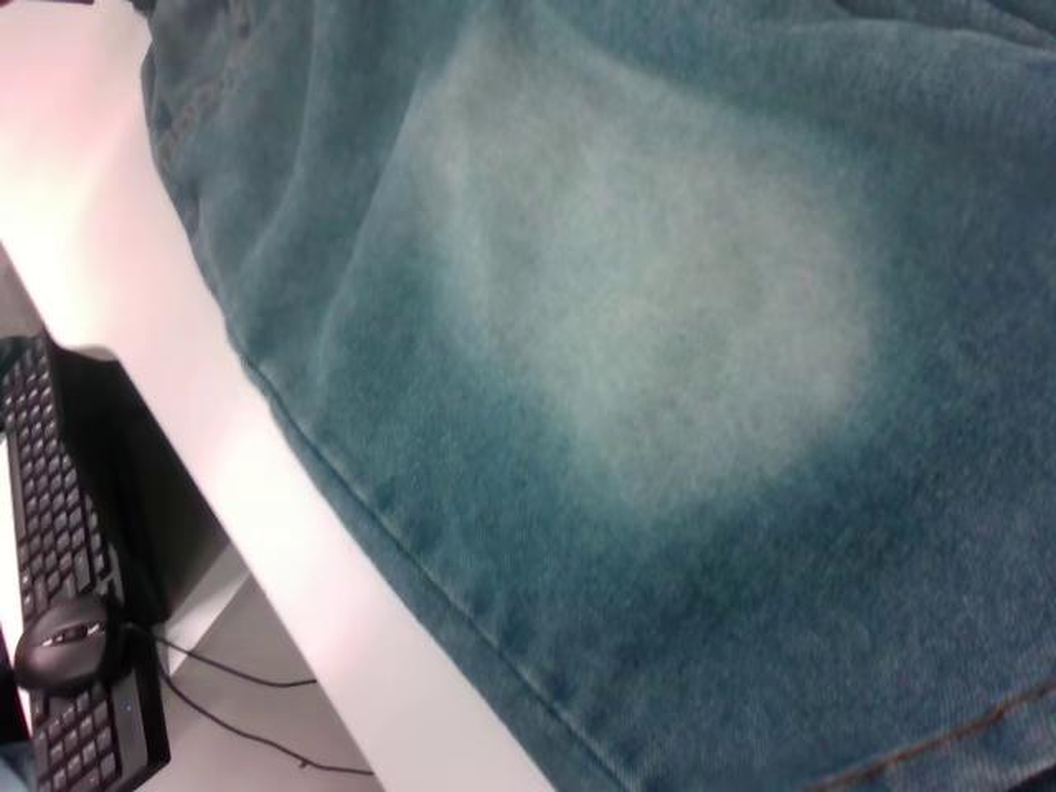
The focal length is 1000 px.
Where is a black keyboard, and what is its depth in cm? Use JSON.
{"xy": [101, 738], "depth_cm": 70.4}
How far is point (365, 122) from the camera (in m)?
0.35
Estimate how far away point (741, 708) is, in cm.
21.3
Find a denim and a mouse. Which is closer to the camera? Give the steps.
Denim: at (639, 312), depth ≈ 25.9 cm
Mouse: at (71, 644), depth ≈ 72.3 cm
Comparison: 25.9 < 72.3
Closer to the camera: denim
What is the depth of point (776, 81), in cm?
25.2
